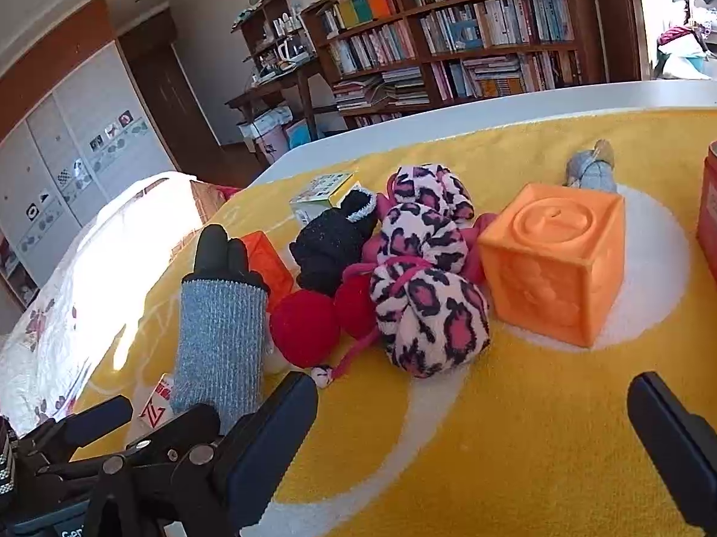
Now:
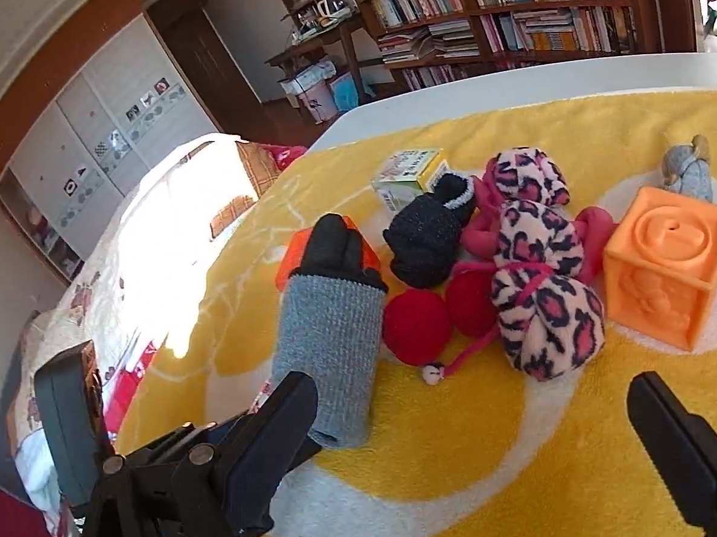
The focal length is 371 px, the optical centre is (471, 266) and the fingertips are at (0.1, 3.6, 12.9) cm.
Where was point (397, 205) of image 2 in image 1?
[308, 222]
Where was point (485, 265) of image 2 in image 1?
[370, 265]
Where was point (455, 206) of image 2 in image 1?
[357, 219]
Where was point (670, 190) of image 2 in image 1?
[562, 187]
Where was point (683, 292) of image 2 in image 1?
[564, 276]
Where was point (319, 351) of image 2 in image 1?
[205, 351]
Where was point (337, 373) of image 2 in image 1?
[220, 369]
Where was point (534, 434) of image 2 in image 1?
[416, 435]
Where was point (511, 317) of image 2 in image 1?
[385, 309]
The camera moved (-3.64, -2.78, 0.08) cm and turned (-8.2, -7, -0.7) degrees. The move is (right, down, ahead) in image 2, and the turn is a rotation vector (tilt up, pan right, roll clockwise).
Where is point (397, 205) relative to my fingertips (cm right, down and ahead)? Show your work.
Match in image 1: (308, 222)
Lens distortion: too large to triangulate
Depth ≈ 30.3 cm
Right of the camera = (x - centre x) * depth / focal length = (397 - 471) * 30.3 / 371 = -6.0 cm
Down from the camera = (y - centre y) * depth / focal length = (205 - 266) * 30.3 / 371 = -5.0 cm
From the fingertips = (right, down, depth) - fingertips = (-6.0, -5.0, 30.3) - (0.1, 3.6, 12.9) = (-6.1, -8.6, 17.4) cm
Between the fingers? no
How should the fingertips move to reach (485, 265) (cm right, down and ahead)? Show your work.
Match in image 1: (370, 265)
Lens distortion: small
Corrected for the turn = (370, 265) rotated by (8.2, 7, 0.7) degrees = (417, 211)
Parallax in x = 417 - 485 = -68 px
Pixels from centre = 417 - 471 = -54 px
Depth = (focal length * move right - pixels from centre * move ahead) / parallax = (371 * (-3.64) - (-54) * 0.08) / (-68) = (-1350.44 - (-4.32)) / (-68) = -1346.12 / (-68) = 19.8 cm
Right of the camera = (x - centre x) * depth / focal length = (485 - 471) * 19.8 / 371 = 0.7 cm
Down from the camera = (y - centre y) * depth / focal length = (265 - 266) * 19.8 / 371 = -0.1 cm
From the fingertips = (right, down, depth) - fingertips = (0.7, -0.1, 19.8) - (0.1, 3.6, 12.9) = (0.6, -3.7, 6.9) cm
Between the fingers? no
